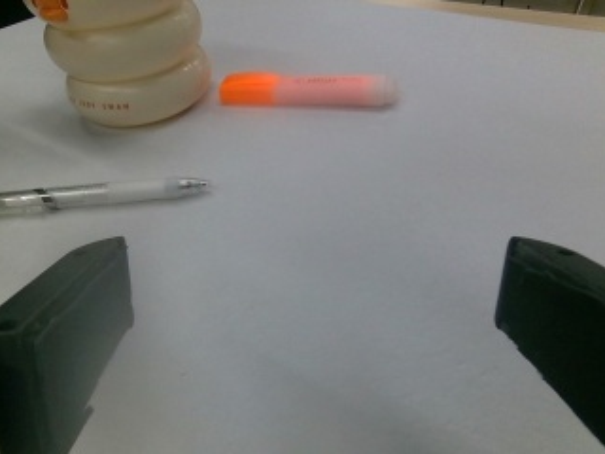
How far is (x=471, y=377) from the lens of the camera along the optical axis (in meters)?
0.14

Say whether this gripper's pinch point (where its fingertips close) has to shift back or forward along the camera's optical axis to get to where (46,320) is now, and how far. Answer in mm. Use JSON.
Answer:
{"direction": "back", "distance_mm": 51}

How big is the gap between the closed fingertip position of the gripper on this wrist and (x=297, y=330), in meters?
0.06

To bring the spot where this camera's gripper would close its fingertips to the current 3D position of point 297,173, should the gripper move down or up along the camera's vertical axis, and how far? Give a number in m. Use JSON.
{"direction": "up", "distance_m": 0.036}

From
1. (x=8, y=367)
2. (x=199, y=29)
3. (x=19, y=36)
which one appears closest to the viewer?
(x=8, y=367)

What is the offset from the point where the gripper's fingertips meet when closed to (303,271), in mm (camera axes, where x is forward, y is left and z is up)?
(64, 1, -13)

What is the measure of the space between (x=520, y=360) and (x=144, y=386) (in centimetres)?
13.1

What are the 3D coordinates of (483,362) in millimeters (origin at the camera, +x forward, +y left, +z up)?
(145, -62, -46)

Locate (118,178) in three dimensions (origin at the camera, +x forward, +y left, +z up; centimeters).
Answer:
(23.3, 10.8, 2.8)

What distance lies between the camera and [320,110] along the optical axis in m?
0.28

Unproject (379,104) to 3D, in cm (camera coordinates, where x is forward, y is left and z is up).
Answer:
(26.9, -4.9, 7.9)

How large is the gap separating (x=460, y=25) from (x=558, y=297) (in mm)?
359

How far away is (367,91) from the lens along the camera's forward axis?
266 mm

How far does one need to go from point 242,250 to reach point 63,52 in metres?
0.17

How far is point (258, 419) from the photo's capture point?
0.437 ft

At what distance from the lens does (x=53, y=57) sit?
0.24m

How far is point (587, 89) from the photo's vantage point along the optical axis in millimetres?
274

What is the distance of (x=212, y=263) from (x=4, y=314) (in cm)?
12.0

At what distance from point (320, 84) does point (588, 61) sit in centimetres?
19.4

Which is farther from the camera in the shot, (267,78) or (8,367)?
(267,78)

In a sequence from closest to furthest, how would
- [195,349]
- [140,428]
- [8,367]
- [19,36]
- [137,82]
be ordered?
[8,367] < [140,428] < [195,349] < [137,82] < [19,36]

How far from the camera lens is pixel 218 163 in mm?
238

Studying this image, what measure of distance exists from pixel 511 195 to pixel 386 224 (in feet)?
0.21

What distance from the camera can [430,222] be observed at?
0.20 m

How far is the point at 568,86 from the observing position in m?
0.28

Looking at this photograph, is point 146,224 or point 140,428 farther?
point 146,224

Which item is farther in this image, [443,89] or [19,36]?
[19,36]
